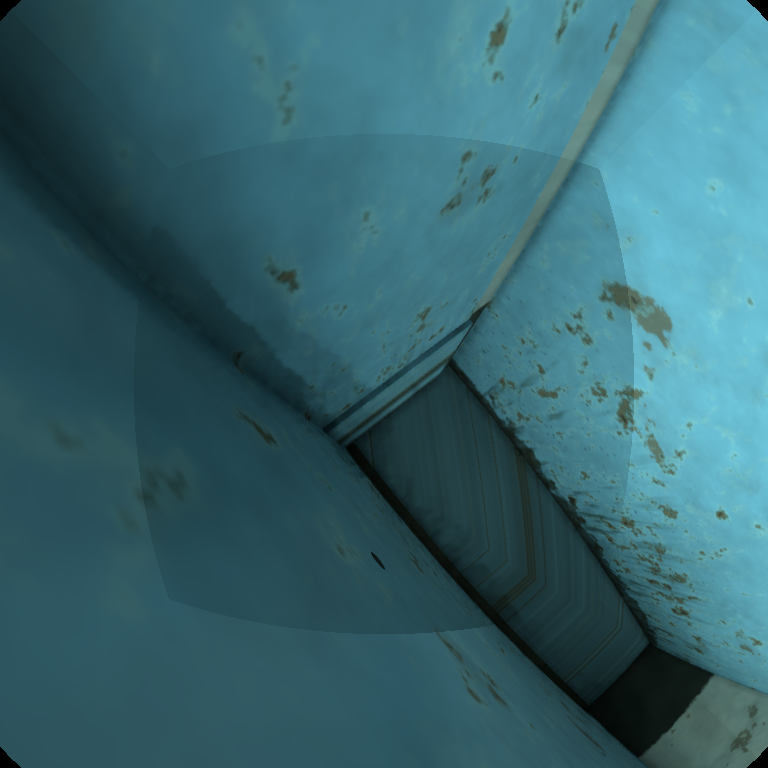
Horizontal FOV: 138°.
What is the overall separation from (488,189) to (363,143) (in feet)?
0.833

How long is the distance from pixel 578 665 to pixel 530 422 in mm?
1807

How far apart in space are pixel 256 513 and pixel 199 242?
0.587ft

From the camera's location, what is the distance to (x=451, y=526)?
1502 millimetres

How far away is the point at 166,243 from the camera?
16.0 cm

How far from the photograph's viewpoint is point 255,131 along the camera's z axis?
0.448ft

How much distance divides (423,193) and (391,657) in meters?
0.391

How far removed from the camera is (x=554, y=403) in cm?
106.6

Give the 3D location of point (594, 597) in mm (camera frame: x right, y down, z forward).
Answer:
(1318, 1337, 1368)

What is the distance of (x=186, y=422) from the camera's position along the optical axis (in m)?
0.123

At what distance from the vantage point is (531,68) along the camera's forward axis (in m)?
0.183

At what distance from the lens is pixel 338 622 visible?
0.366 feet

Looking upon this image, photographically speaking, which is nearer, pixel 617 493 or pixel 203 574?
pixel 203 574

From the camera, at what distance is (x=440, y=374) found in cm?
171.1

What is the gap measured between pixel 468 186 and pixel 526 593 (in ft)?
6.254

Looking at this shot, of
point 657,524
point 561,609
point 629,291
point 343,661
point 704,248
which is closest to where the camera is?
point 343,661

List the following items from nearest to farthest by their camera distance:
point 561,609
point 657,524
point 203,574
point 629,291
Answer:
point 203,574
point 629,291
point 657,524
point 561,609

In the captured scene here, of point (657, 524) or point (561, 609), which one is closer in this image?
point (657, 524)

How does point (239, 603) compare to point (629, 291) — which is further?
point (629, 291)

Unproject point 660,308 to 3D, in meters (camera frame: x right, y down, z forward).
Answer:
(0.591, -0.161, 0.486)

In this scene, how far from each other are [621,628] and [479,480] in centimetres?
165.8

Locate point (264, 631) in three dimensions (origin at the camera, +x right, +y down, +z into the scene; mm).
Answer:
(-35, 72, 68)

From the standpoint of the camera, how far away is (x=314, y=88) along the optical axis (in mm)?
131
